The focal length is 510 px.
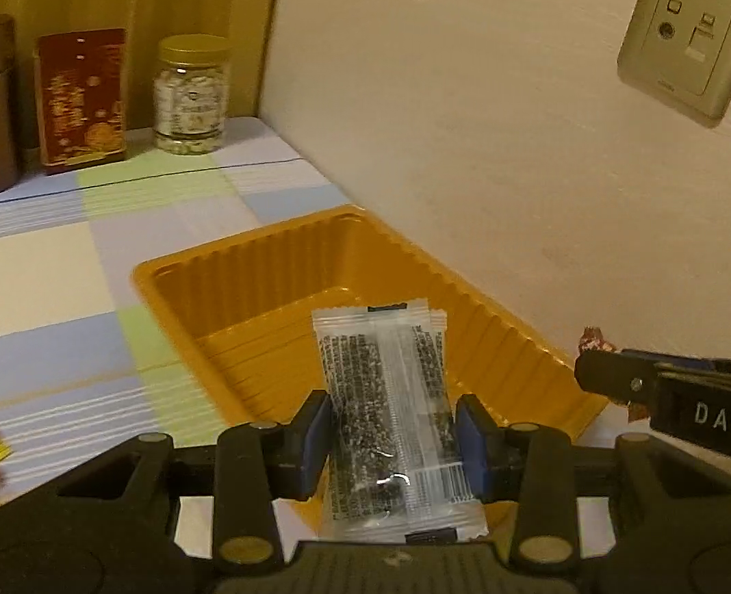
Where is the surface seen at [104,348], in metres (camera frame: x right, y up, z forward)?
(-0.196, -0.040, 0.350)

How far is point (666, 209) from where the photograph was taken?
300 millimetres

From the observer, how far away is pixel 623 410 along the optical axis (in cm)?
36.6

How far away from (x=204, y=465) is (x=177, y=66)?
572mm

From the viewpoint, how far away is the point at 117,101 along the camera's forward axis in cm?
51.6

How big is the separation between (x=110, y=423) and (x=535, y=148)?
37.0 centimetres

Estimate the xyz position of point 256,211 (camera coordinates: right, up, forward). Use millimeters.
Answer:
(-117, 90, 533)

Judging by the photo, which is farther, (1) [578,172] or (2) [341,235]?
(2) [341,235]

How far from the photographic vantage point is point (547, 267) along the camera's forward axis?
15.54 inches

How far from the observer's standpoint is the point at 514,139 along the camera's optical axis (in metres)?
0.390

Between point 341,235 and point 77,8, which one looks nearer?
point 341,235

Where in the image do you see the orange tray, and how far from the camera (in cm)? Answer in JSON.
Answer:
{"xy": [246, 265], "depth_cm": 38.2}

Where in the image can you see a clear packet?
(390, 415)

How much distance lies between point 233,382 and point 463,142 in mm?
280

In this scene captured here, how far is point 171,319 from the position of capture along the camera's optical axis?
0.973ft

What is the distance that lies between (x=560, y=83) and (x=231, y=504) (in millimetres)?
369

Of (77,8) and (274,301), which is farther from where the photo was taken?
(77,8)

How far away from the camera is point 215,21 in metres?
0.607

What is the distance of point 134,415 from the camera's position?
12.30 inches
